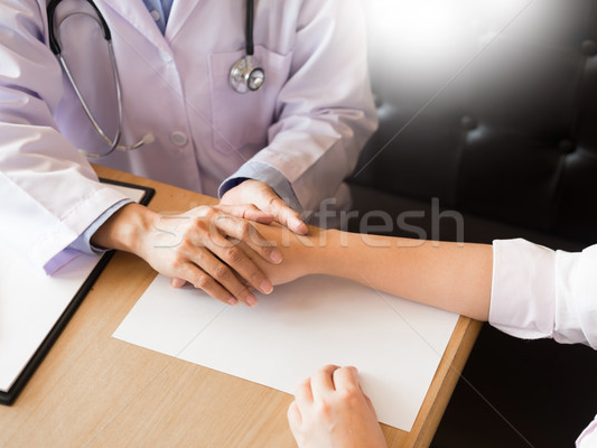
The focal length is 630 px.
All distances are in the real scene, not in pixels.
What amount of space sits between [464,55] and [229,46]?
1.48ft

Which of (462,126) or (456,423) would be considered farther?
(462,126)

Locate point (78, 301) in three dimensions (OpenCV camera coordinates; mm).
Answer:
(-282, 100, 813)

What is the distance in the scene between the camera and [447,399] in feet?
2.37

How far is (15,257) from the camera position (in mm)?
866

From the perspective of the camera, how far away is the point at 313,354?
75 cm

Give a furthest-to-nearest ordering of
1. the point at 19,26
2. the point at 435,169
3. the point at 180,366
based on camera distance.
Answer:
the point at 435,169 > the point at 19,26 > the point at 180,366

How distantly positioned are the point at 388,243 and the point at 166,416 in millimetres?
371

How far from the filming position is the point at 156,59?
1040mm

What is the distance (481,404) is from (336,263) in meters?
0.38

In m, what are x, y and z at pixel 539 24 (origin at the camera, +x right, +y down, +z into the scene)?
(0.42, -0.35, 1.09)

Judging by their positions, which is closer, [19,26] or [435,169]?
[19,26]

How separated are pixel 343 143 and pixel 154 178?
1.21 feet

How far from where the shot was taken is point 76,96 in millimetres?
1082

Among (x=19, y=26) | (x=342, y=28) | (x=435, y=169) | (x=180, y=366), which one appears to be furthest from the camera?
(x=435, y=169)

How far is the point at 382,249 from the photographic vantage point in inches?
34.0

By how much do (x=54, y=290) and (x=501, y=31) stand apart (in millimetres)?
862

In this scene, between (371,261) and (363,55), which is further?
(363,55)

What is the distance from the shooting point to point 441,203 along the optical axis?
141 cm

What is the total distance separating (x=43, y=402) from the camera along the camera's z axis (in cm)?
71

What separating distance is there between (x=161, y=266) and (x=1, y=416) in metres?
0.25

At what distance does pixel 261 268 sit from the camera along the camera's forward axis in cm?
84

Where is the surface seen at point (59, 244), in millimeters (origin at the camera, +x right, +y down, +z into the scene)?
(-313, 27, 832)
